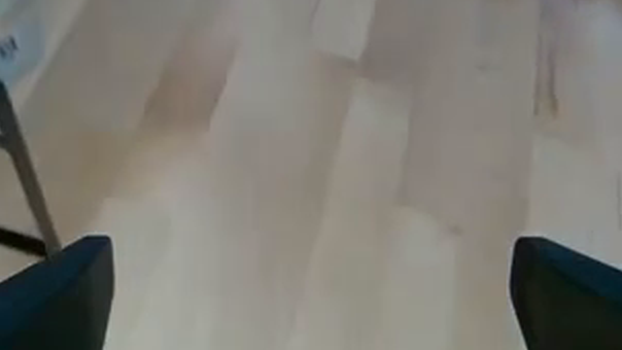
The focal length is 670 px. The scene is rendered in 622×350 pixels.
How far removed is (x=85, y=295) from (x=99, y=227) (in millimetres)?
343

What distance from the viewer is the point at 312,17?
1.761ft

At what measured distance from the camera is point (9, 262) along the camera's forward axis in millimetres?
394

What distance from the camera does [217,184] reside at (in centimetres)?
44.8

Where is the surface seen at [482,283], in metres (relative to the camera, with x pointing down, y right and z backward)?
(0.071, 0.112, -0.454)

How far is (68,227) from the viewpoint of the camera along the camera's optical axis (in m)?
0.413

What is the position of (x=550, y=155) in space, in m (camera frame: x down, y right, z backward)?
(-0.015, 0.178, -0.518)

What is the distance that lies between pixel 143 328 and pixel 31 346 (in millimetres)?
334

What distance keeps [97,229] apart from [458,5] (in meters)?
0.354

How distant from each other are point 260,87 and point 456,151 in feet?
0.497

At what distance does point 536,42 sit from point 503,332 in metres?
0.257

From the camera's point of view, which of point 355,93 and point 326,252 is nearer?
point 326,252

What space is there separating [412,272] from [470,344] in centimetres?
5.6

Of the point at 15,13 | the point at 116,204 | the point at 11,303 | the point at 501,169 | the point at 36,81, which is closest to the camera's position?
the point at 11,303

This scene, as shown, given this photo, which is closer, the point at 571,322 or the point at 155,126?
the point at 571,322

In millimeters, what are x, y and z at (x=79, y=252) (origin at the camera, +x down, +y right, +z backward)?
(12, -35, -98)

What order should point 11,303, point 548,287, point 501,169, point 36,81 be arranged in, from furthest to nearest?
1. point 501,169
2. point 36,81
3. point 548,287
4. point 11,303

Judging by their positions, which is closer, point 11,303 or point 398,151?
point 11,303

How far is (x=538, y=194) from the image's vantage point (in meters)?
0.499

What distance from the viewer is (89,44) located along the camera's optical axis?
48.0 cm

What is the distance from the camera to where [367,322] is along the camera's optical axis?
0.425 metres

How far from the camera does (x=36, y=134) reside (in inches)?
17.22

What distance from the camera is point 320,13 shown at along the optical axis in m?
0.540
